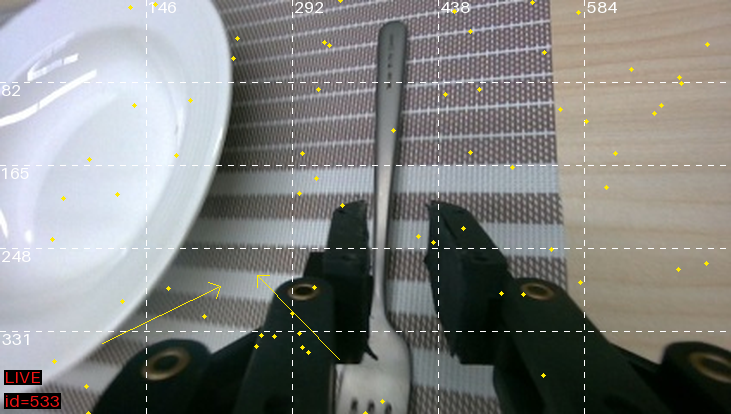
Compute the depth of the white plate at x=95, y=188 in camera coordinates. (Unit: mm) 191 mm
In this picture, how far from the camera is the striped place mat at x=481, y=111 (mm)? 148 mm
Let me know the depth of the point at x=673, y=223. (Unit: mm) 117 mm
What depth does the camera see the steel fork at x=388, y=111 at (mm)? 158 mm
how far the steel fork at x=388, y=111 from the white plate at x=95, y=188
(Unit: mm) 155 mm
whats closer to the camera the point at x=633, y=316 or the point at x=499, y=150 the point at x=633, y=316
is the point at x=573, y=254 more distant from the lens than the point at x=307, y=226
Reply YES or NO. NO
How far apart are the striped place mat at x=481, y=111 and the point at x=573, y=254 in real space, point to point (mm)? 63 mm
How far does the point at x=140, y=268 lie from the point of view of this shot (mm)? 137 mm
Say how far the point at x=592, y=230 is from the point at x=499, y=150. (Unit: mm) 42 mm
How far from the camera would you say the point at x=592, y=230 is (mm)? 124 mm
